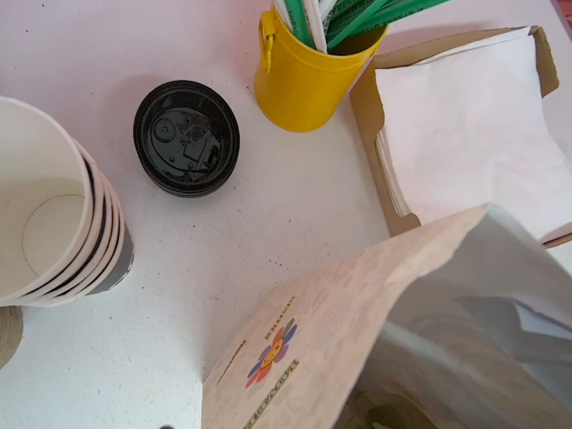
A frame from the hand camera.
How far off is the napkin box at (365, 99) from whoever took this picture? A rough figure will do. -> about 367 mm
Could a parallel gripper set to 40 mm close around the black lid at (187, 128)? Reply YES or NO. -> NO
